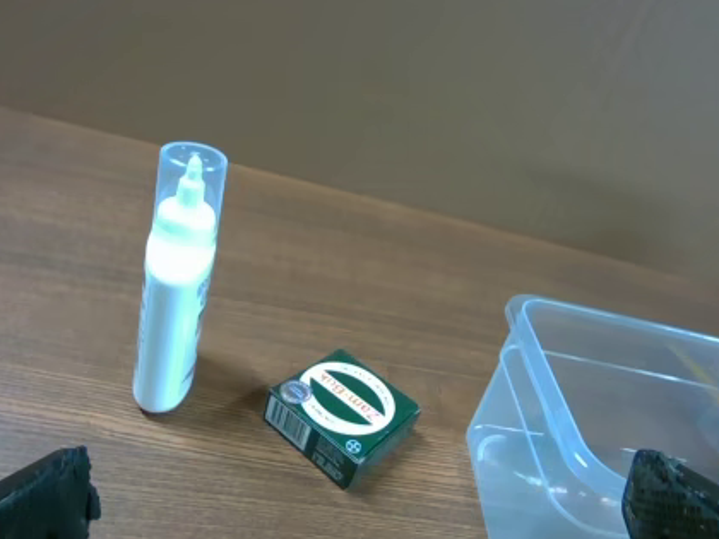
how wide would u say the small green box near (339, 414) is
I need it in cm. 6.6 cm.
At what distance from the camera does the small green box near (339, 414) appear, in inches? 11.7 in.
